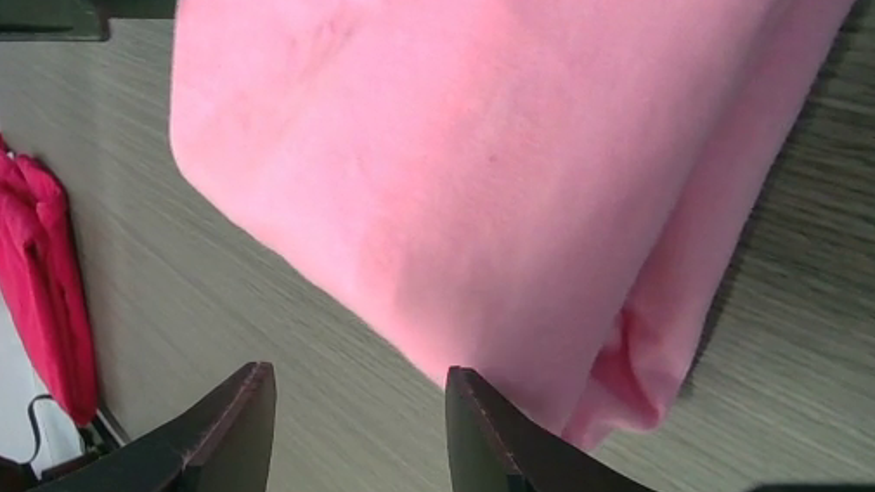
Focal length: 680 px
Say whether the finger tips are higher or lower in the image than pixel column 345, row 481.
Higher.
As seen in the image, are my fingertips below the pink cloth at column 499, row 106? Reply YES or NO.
YES.
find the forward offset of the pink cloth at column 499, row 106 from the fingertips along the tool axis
43 millimeters.
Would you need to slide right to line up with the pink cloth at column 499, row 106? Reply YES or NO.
YES.
